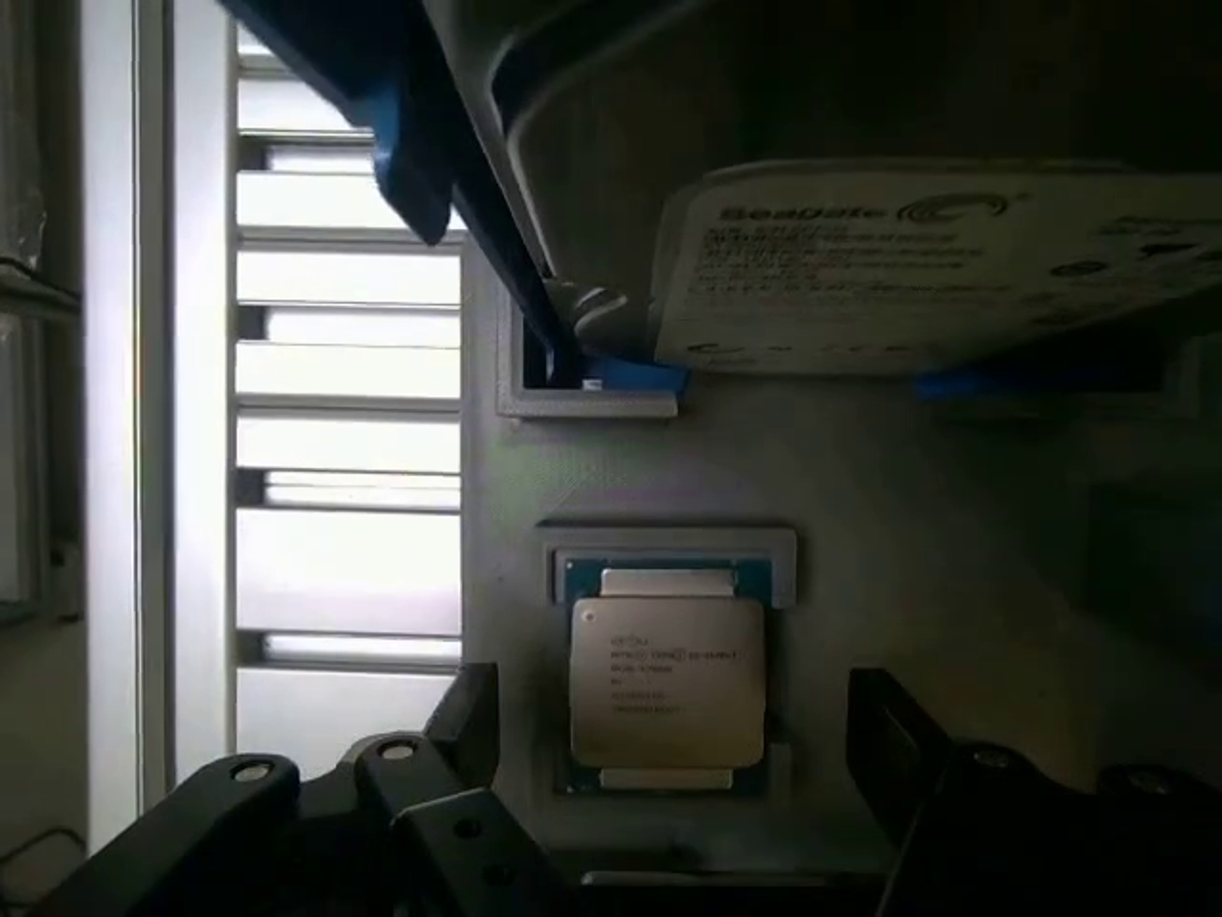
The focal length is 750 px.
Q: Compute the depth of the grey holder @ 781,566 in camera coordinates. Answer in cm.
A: Its depth is about 16.4 centimetres.
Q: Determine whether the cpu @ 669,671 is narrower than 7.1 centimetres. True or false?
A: true
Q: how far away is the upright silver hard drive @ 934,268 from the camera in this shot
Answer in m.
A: 0.076 metres or so.
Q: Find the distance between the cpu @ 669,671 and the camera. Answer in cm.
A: It's roughly 16.2 centimetres from the lens.
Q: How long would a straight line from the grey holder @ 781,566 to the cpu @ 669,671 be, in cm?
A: Roughly 3.3 centimetres.
